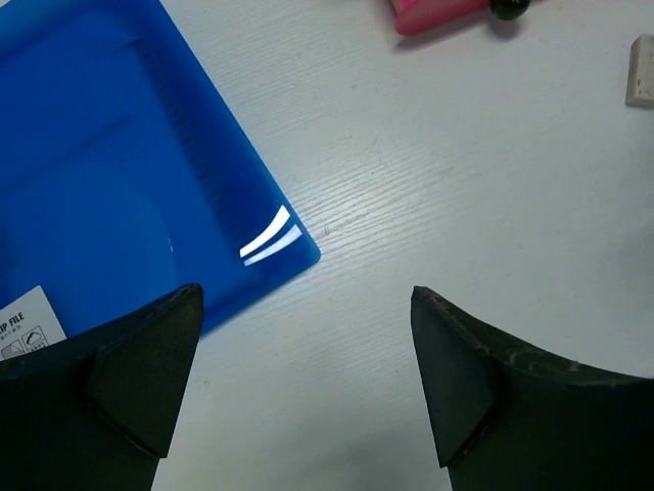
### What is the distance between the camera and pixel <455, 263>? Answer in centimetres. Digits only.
29.5

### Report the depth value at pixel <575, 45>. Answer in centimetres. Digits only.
31.8

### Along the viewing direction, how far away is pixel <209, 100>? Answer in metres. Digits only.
0.315

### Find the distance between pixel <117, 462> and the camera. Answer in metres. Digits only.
0.089

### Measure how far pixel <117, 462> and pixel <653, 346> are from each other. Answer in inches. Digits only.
13.2

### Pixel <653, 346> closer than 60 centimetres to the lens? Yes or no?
yes

